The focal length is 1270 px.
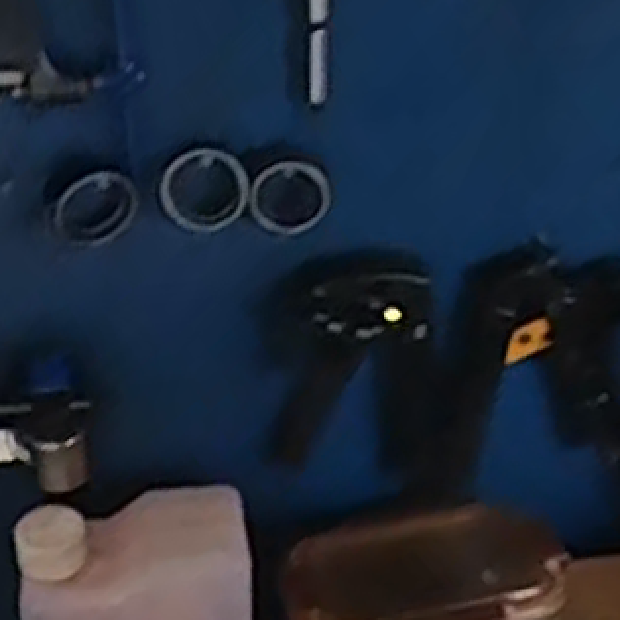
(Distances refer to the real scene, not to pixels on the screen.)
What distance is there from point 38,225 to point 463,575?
11.92 inches

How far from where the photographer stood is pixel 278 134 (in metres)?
0.606

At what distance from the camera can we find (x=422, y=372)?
2.242 ft

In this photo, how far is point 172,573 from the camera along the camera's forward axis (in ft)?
2.193

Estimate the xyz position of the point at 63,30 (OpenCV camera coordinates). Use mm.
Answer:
(-111, -126, 566)

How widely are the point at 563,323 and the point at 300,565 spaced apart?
19.1 centimetres

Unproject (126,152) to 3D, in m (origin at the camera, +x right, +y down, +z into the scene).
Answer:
(-0.087, -0.075, 0.597)

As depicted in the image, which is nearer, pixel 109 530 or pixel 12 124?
pixel 12 124

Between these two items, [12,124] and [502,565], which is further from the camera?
[502,565]

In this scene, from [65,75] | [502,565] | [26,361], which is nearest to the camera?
[65,75]

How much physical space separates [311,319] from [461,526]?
16.4cm

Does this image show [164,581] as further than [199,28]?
Yes

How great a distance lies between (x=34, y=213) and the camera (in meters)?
0.603

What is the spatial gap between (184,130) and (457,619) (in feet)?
0.935

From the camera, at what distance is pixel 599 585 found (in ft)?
2.396

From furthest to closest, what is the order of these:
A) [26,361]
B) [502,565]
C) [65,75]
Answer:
[502,565] > [26,361] > [65,75]

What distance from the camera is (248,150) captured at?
23.78 inches

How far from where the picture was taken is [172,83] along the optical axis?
58.8 centimetres

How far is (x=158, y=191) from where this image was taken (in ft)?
1.988

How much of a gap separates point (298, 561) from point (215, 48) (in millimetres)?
279

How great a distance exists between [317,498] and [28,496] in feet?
0.579

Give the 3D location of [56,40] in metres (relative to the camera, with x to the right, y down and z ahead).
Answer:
(-0.115, -0.122, 0.566)

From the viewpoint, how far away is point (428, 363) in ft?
2.226
